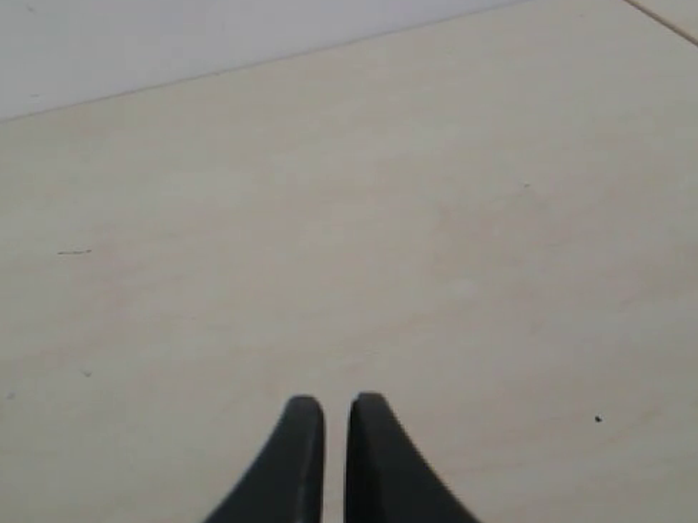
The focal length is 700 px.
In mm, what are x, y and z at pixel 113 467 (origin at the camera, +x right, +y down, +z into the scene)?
(-105, 92, 317)

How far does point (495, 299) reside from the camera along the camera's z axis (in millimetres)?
358

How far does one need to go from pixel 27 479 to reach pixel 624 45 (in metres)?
0.500

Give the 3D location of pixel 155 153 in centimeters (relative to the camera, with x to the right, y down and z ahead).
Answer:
(-14.9, -8.3, 54.3)

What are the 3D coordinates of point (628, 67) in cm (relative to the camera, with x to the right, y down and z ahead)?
(20.4, -14.1, 52.0)

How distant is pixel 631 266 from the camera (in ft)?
1.185

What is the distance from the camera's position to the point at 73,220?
48.6cm

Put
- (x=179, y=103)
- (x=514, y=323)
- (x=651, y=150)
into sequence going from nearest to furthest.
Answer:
1. (x=514, y=323)
2. (x=651, y=150)
3. (x=179, y=103)

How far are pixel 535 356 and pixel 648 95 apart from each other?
0.836ft

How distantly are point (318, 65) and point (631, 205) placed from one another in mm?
322

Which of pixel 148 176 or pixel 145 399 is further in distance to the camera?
pixel 148 176

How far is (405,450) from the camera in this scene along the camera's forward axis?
0.096m

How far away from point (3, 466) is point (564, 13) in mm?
545

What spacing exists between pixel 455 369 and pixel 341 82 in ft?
1.082

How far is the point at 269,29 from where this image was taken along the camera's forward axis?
0.622 m

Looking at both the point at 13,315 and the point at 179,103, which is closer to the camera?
the point at 13,315

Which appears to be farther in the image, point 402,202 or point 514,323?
point 402,202

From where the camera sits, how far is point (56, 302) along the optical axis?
41.8cm

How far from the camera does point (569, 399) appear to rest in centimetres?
30.5

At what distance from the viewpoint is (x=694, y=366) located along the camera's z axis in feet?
1.010

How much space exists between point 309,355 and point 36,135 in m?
0.387

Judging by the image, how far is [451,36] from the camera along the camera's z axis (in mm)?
617

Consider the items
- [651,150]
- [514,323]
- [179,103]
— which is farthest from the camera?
[179,103]
